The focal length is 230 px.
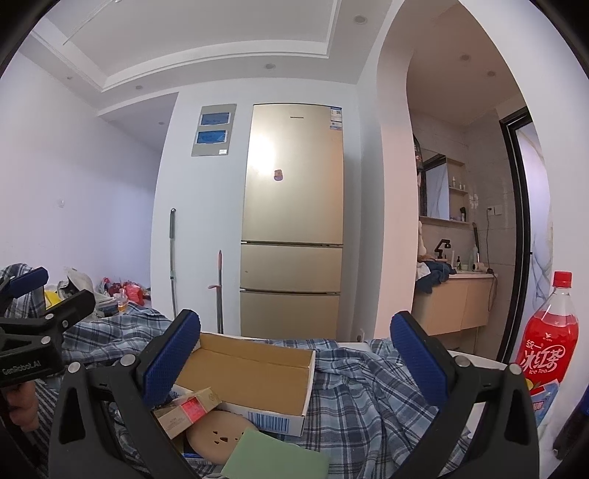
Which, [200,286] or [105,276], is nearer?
[200,286]

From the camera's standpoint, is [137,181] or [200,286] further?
[137,181]

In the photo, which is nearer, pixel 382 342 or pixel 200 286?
pixel 382 342

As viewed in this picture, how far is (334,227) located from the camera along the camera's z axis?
1147mm

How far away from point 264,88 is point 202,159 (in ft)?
2.78

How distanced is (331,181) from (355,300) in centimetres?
96.4

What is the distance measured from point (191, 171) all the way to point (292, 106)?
999 millimetres

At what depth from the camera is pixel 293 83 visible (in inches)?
65.08

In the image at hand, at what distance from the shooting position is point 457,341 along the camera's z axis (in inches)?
64.87

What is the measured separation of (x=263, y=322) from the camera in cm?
114.4

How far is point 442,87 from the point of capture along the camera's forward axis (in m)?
1.21

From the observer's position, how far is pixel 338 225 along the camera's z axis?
1148 millimetres

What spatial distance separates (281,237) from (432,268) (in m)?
0.94

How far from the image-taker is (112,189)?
90.00 inches

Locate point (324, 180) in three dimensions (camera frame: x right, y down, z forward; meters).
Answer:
(0.161, -0.344, 1.146)

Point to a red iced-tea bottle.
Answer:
[549,339]

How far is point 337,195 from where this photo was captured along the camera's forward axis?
114.8 centimetres

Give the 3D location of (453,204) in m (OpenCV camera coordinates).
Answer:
(1.440, -0.375, 1.643)
